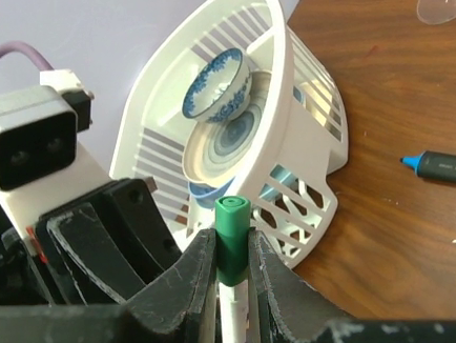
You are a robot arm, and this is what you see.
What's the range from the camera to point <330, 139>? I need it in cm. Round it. 45 centimetres.
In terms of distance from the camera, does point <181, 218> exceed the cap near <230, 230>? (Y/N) Y.
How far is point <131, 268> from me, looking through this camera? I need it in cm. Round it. 20 centimetres.
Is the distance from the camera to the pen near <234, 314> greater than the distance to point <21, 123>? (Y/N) N.
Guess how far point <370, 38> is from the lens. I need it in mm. 546 millimetres.
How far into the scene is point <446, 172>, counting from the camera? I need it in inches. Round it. 14 inches.
